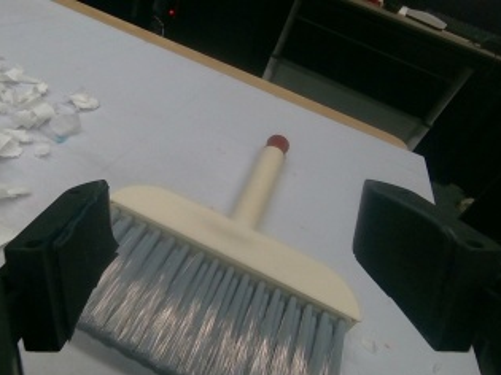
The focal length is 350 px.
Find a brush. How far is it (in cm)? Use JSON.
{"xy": [215, 304], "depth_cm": 18.6}
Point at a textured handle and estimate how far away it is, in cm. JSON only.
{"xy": [255, 196], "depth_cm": 27.2}
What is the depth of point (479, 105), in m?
1.38
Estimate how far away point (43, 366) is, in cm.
15.2
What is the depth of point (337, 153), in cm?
38.5
